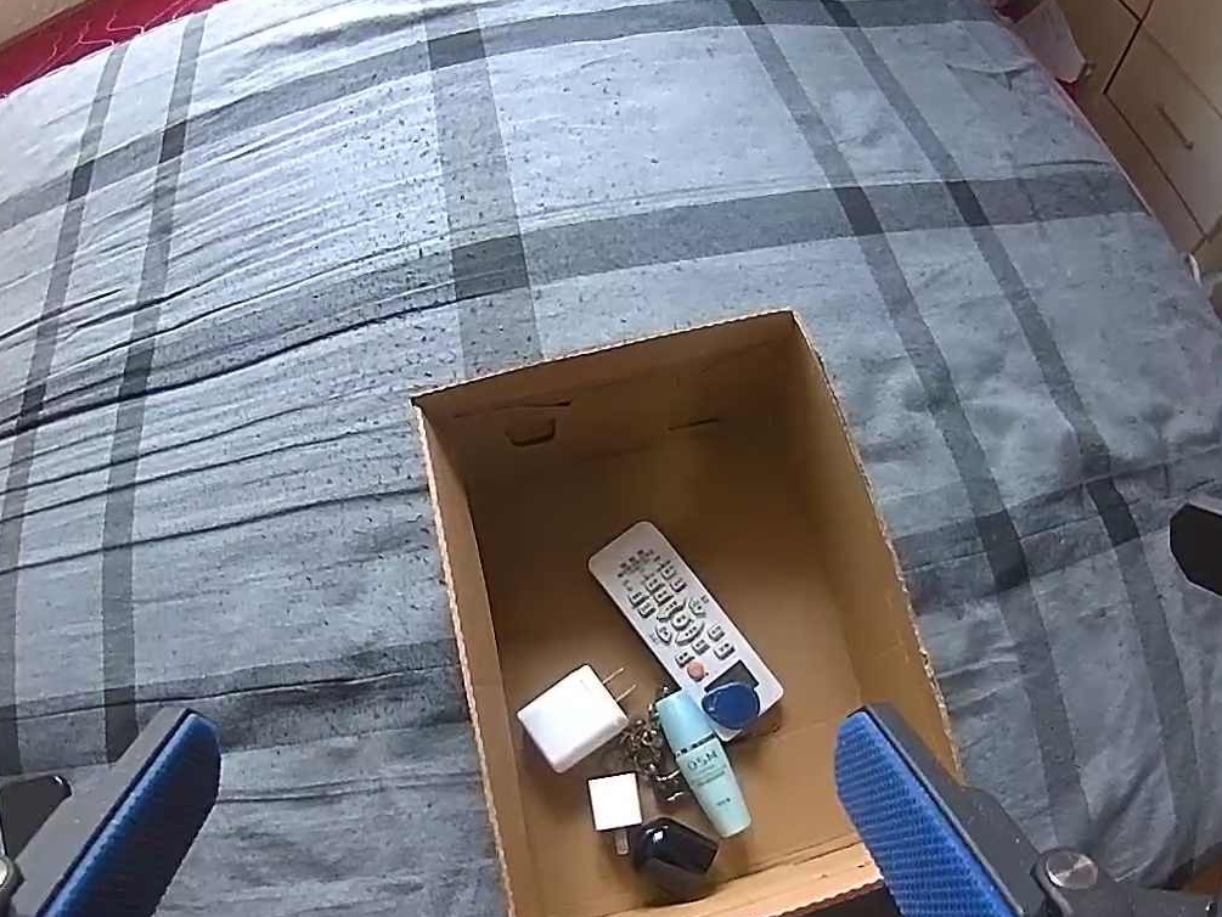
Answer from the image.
Q1. I'm curious, is the small white cube located at (570,719) narrower than 8 cm?
A. No
B. Yes
A1. B

Q2. How far should the white remote control located at (638,566) move left/right, up/down and forward/back, in the camera's frame, to reach where the small white cube located at (570,719) is?
A. left 4.1 cm, up 8.2 cm and back 3.0 cm
B. right 4.1 cm, down 8.2 cm and back 3.0 cm
C. left 4.1 cm, down 8.2 cm and back 3.0 cm
D. right 4.1 cm, up 8.2 cm and back 3.0 cm
A2. C

